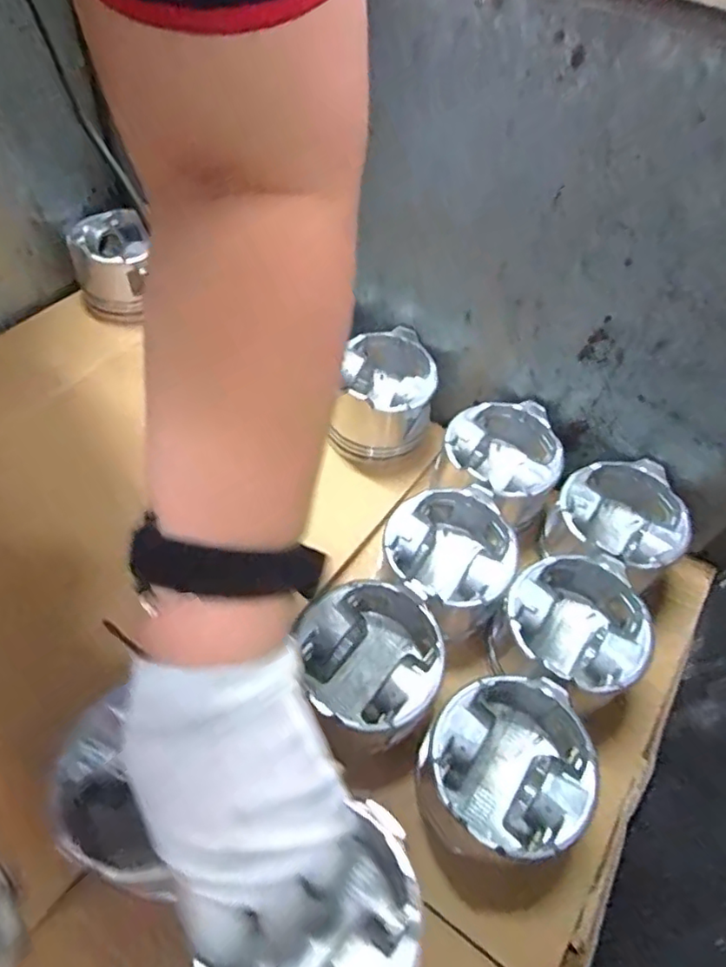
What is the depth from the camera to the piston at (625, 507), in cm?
48.2
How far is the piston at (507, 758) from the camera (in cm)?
37.8
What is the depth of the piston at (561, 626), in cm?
43.3
